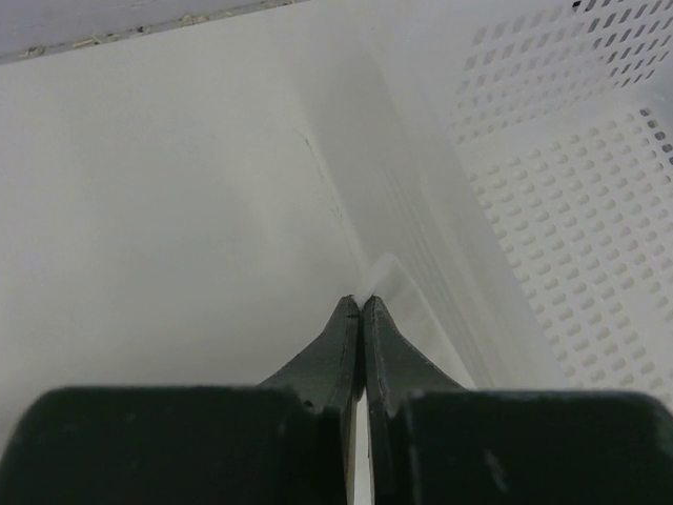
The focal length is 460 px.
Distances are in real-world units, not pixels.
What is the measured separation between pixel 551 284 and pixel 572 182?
7.0cm

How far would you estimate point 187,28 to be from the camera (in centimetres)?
27.9

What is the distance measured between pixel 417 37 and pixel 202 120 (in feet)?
0.458

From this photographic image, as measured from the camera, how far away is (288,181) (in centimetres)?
25.9

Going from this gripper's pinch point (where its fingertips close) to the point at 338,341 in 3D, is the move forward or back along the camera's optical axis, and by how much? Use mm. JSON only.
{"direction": "back", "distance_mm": 47}

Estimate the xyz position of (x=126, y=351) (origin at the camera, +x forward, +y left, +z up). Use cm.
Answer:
(22.7, 10.2, -4.8)

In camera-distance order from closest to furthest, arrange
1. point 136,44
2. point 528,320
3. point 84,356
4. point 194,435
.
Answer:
point 194,435
point 84,356
point 528,320
point 136,44

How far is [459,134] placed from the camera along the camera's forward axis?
25.7 cm

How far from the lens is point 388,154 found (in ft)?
0.885

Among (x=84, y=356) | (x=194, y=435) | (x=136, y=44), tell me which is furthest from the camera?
(x=136, y=44)

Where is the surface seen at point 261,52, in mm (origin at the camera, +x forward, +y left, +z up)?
(279, 45, 122)

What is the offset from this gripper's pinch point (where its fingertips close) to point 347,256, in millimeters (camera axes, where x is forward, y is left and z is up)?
(102, 3, 16)

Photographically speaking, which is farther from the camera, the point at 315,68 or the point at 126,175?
the point at 315,68

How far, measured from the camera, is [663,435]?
30 millimetres

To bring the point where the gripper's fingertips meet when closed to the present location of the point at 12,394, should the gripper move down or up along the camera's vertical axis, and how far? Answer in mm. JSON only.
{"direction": "down", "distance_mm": 47}

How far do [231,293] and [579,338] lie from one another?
19.6cm

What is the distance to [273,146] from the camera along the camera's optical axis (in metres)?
0.263

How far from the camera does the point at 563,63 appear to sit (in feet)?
0.804

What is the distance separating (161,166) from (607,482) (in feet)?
0.849

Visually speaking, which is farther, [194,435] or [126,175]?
[126,175]

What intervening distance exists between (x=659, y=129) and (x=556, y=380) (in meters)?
0.190

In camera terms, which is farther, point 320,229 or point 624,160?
point 624,160

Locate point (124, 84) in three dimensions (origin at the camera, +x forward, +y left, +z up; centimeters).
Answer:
(26.4, 11.9, 9.5)

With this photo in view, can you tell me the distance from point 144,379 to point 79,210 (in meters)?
0.094

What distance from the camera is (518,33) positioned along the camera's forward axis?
20.6 cm

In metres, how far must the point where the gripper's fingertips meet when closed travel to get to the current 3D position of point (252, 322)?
0.103

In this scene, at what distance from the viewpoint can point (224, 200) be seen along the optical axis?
0.252 m
